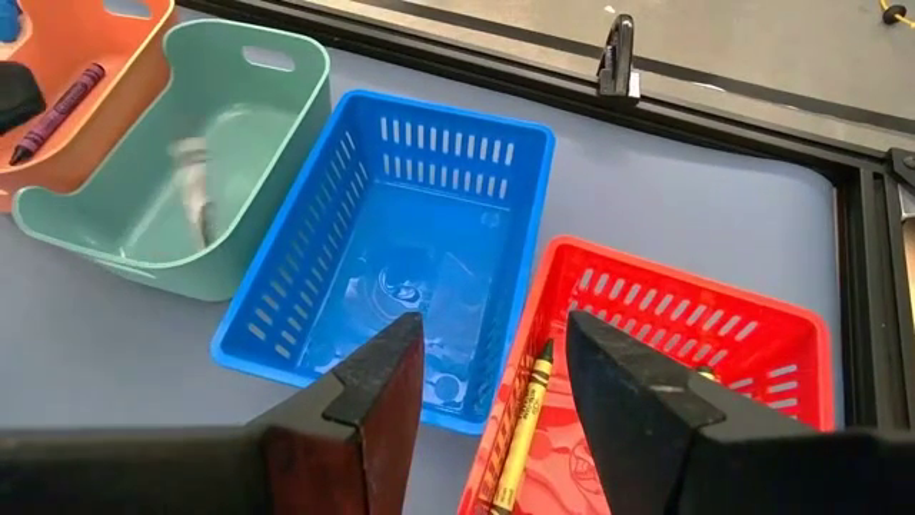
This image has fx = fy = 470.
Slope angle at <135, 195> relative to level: 88 deg
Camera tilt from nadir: 29 deg
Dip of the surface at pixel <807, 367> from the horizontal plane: 81 deg
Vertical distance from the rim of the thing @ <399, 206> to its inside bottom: 5.6 centimeters
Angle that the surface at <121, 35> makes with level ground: 75 deg
